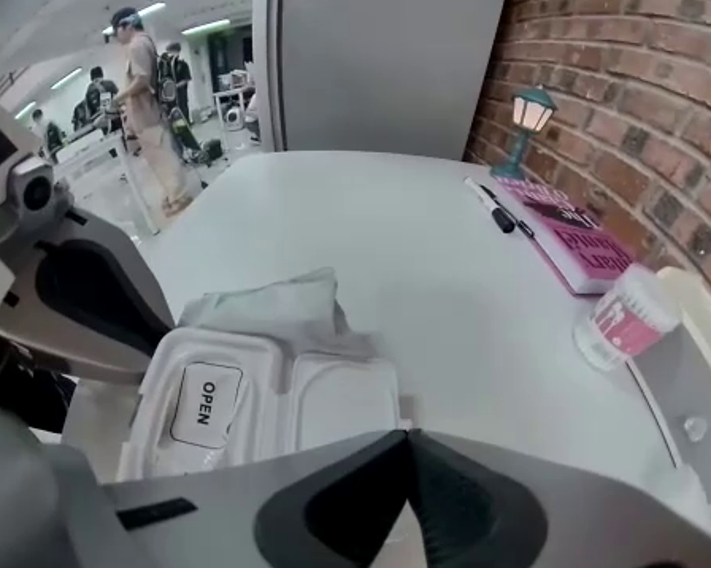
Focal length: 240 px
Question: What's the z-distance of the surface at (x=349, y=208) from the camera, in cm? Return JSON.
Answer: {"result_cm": 28.2}

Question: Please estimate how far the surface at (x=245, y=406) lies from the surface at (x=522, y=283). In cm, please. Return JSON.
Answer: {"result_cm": 23.5}

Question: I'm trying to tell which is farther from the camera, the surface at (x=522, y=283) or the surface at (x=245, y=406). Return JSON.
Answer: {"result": "surface at (x=522, y=283)"}

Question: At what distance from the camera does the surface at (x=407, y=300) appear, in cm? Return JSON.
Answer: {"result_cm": 17.9}

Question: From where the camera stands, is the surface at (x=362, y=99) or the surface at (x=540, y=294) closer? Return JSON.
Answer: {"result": "surface at (x=540, y=294)"}

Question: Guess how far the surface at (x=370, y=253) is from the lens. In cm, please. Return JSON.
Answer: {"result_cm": 22.1}

